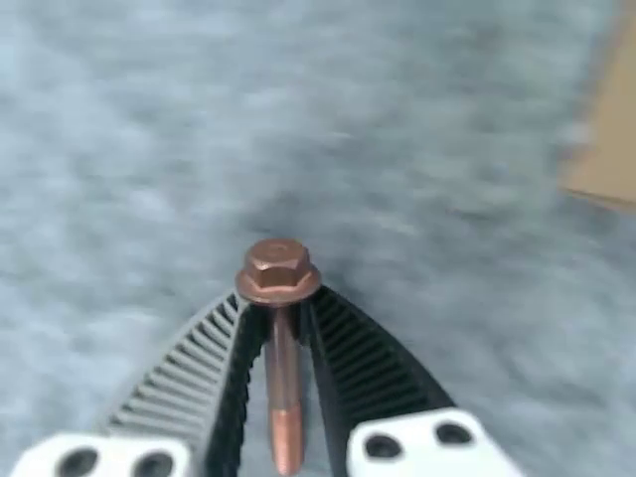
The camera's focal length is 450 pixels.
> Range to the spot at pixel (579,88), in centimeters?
roughly 12.7 cm
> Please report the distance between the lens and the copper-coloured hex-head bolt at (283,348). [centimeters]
roughly 11.7 cm
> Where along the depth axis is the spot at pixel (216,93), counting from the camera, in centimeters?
roughly 11.9 cm
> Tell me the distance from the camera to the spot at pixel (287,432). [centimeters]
roughly 12.9 cm
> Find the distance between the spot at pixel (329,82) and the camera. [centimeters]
roughly 12.1 cm
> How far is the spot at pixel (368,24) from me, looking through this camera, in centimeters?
roughly 11.9 cm
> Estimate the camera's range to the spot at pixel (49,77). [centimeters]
roughly 11.5 cm
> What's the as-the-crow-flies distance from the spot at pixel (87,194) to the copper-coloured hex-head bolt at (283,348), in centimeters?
roughly 6.7 cm
